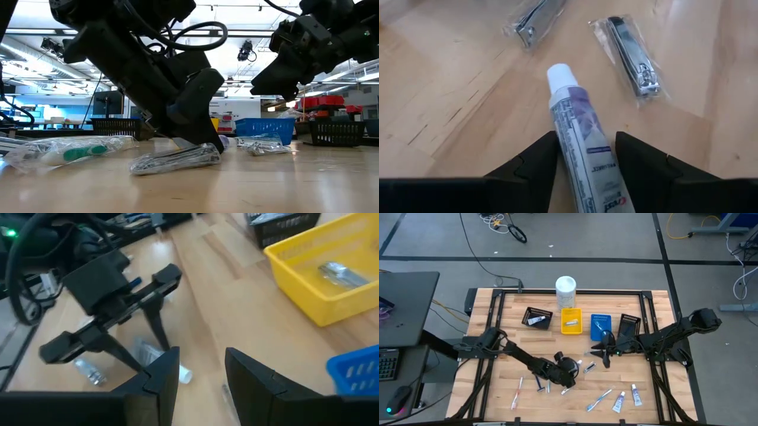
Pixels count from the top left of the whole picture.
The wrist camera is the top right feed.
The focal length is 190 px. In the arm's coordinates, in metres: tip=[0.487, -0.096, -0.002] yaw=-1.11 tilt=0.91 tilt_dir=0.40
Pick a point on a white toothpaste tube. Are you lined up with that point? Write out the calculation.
White toothpaste tube: at (577, 124)
Where the gripper would land if lowered vertically: (587, 141)
Gap right in the image ≈ -0.008 m
Gap up in the image ≈ 0.002 m
Image right, in the arm's axes = (cos(yaw), sin(yaw)) = (cos(-1.11), sin(-1.11)) = (0.445, -0.896)
Image up, in the arm's axes = (-sin(yaw), cos(yaw)) = (0.896, 0.445)
Move = gap right × image right + gap up × image up = -0.008 × (0.445, -0.896) + 0.002 × (0.896, 0.445) = (-0.002, 0.008) m
New position = tip + move = (0.487, -0.096) + (-0.002, 0.008) = (0.485, -0.088) m
Length of the move = √((-0.002)² + 0.008²) = 0.008 m
Lined up (within 0.02 m)? 0.008 < 0.02, so yes
